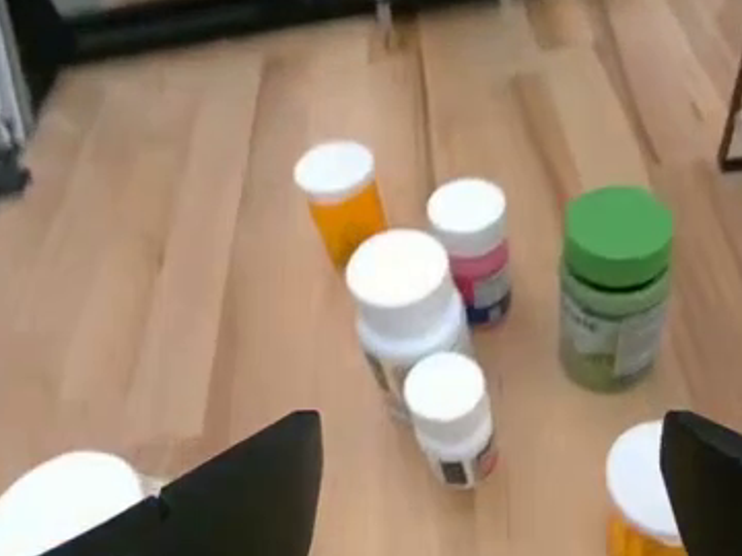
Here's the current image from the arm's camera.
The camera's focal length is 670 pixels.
If paint floods the photo upward from the bottom, does the white cap at pixel [466, 204] stay clear of it longer than the white bottle at pixel [448, 400]?
[A] no
[B] yes
[B] yes
Reading the picture upward from its lower edge, which comes last, the white cap at pixel [466, 204] or the white bottle at pixel [448, 400]?
[A] the white cap
[B] the white bottle
[A] the white cap
